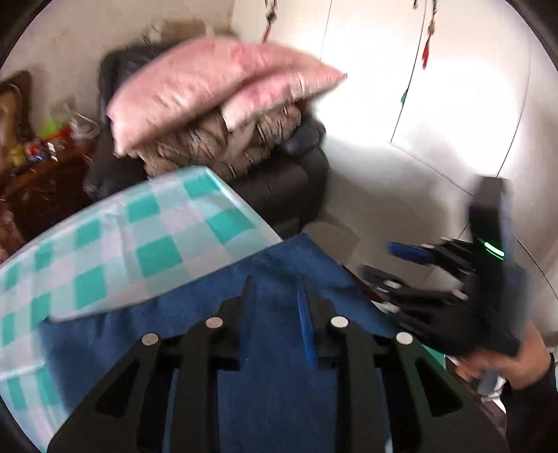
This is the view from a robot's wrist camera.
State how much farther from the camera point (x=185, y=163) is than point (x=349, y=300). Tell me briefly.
By about 32.9 cm.
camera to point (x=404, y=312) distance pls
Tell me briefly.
15.6 cm or so.
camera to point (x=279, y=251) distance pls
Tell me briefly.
About 25.7 cm.
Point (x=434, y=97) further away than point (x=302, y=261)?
Yes.
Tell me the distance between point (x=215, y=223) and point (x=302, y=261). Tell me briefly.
approx 14.5 cm
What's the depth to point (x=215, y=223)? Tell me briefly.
Maybe 31.1 cm.
